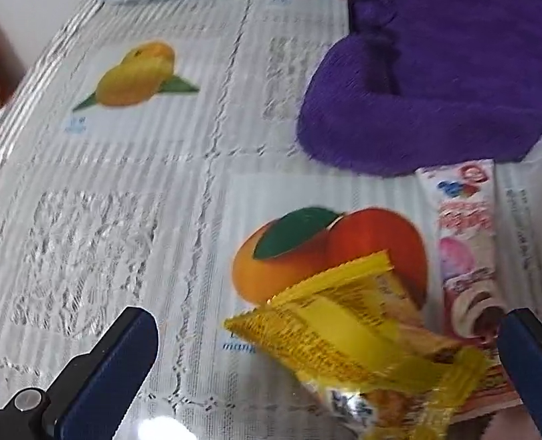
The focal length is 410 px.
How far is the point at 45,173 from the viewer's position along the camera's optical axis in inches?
8.60

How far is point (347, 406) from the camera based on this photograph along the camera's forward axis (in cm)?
11.2

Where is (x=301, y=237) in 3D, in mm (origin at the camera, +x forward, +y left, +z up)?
(179, -13, -8)

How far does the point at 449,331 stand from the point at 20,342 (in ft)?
0.623

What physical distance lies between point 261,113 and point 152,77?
8.5 centimetres

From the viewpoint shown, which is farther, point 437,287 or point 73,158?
point 73,158

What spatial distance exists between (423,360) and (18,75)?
0.735 meters

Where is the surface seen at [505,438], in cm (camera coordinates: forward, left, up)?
(10.5, -7.4, -7.4)

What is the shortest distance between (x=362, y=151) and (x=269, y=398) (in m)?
0.112

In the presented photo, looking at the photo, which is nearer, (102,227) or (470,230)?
(470,230)

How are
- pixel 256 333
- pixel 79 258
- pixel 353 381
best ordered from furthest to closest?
pixel 79 258 > pixel 256 333 > pixel 353 381

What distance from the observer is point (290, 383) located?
5.80 inches

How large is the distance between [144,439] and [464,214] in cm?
15.8

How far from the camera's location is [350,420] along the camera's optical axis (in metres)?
0.114

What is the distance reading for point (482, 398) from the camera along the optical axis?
11.1 centimetres

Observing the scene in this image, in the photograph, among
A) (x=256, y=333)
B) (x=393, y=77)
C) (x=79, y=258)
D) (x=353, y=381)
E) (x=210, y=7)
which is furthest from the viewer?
(x=210, y=7)

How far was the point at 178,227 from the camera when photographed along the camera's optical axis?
189 millimetres

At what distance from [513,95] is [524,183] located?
6.7cm

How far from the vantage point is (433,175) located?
17.3cm

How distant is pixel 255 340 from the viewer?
135 mm

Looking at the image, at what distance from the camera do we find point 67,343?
6.46 inches

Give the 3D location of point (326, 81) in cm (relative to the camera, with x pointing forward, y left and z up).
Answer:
(18.3, -2.5, 6.4)

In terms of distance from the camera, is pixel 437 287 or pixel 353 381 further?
pixel 437 287
